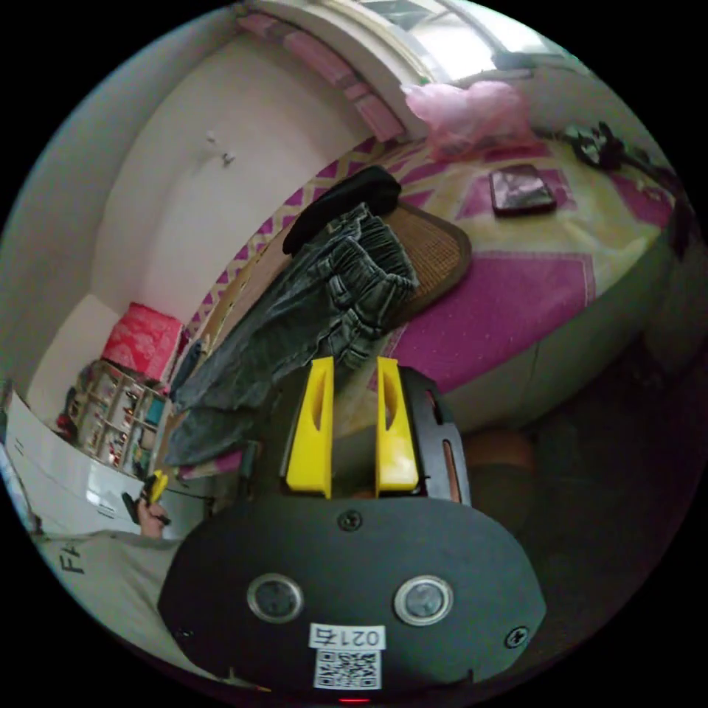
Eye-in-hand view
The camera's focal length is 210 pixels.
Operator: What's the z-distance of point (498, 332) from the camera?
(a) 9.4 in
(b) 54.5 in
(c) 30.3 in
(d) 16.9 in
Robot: a
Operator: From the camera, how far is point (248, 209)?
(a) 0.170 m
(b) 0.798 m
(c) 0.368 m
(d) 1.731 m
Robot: d
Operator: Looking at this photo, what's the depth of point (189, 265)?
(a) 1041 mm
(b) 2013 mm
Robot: b
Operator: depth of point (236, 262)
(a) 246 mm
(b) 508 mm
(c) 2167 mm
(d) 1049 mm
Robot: c
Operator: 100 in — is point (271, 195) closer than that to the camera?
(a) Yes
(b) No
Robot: a
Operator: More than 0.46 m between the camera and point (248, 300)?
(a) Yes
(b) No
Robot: a
